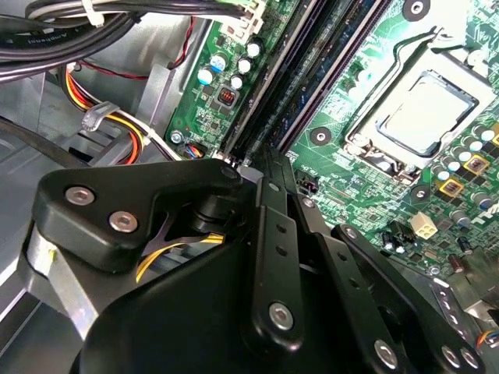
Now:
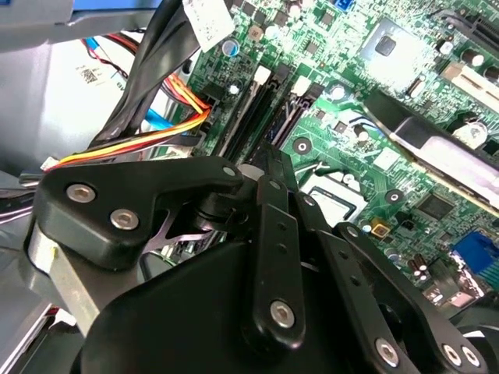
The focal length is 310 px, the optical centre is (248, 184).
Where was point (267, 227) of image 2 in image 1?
on the gripper
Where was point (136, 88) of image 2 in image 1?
out of view
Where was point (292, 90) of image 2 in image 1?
out of view
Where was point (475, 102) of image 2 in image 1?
out of view
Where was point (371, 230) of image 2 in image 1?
[493, 138]
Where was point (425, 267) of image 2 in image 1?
out of view
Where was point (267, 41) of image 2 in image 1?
out of view
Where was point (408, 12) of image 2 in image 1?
out of view
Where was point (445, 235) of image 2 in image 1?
out of view
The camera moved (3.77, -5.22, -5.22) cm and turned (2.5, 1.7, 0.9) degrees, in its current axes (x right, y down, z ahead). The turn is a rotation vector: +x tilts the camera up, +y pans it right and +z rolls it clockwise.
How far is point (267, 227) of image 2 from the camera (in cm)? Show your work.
Same point in image 1: it moves with the camera, so can't triangulate
Estimated depth: about 9.1 cm
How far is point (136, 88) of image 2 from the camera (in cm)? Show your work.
Same point in image 1: out of view, so can't triangulate
Estimated depth: about 12.1 cm
